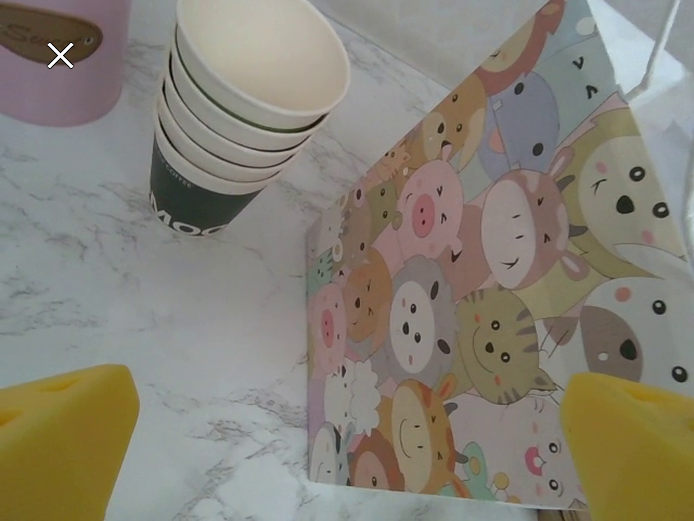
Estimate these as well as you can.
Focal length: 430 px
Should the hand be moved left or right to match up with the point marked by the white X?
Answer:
Left.
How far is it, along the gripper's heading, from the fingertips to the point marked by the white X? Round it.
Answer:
Roughly 21 cm.
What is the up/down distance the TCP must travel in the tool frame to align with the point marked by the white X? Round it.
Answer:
Up 5 cm.
